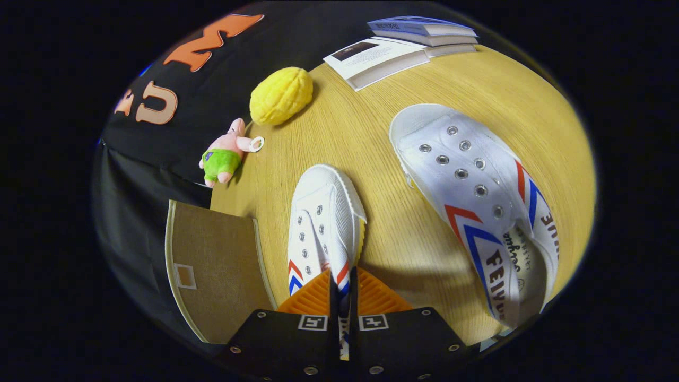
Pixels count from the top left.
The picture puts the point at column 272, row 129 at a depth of 0.38 meters.
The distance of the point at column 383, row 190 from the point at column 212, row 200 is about 0.73 meters.
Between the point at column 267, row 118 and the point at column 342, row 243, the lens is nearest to the point at column 342, row 243.
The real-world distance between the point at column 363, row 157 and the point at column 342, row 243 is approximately 0.13 meters.
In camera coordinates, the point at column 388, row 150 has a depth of 0.19 meters.
